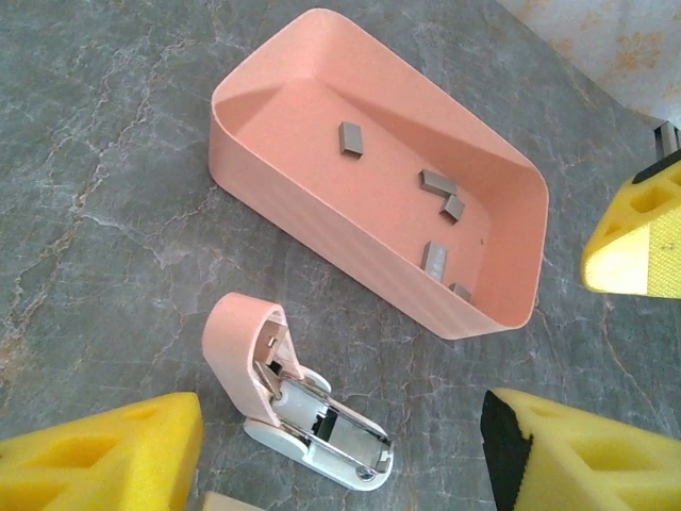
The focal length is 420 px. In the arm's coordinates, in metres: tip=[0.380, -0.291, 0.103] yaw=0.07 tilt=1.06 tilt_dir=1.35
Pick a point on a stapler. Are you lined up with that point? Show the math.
Stapler: at (285, 390)
Going straight down, the gripper lands at: (241, 450)
Error right in the image ≈ 0.009 m
Error up in the image ≈ 0.019 m
Image right, in the arm's axes = (cos(yaw), sin(yaw)) = (cos(0.07), sin(0.07)) = (0.998, 0.070)
Image up, in the arm's axes = (-sin(yaw), cos(yaw)) = (-0.070, 0.998)
Move = error right · image right + error up · image up = 0.009 · (0.998, 0.070) + 0.019 · (-0.070, 0.998) = (0.008, 0.020) m
New position = tip + move = (0.380, -0.291) + (0.008, 0.020) = (0.388, -0.271) m
Length of the move = √(0.008² + 0.020²) = 0.022 m
Lined up (within 0.02 m)? 0.022 ≥ 0.02, so no
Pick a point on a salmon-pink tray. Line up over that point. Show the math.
Salmon-pink tray: at (319, 219)
Going straight down, the gripper lands at: (241, 450)
Error right in the image ≈ 0.016 m
Error up in the image ≈ 0.091 m
Image right, in the arm's axes = (cos(yaw), sin(yaw)) = (cos(0.07), sin(0.07)) = (0.998, 0.070)
Image up, in the arm's axes = (-sin(yaw), cos(yaw)) = (-0.070, 0.998)
Move = error right · image right + error up · image up = 0.016 · (0.998, 0.070) + 0.091 · (-0.070, 0.998) = (0.010, 0.092) m
New position = tip + move = (0.380, -0.291) + (0.010, 0.092) = (0.390, -0.199) m
Length of the move = √(0.010² + 0.092²) = 0.093 m
Lined up already (within 0.02 m)? 0.093 ≥ 0.02, so no
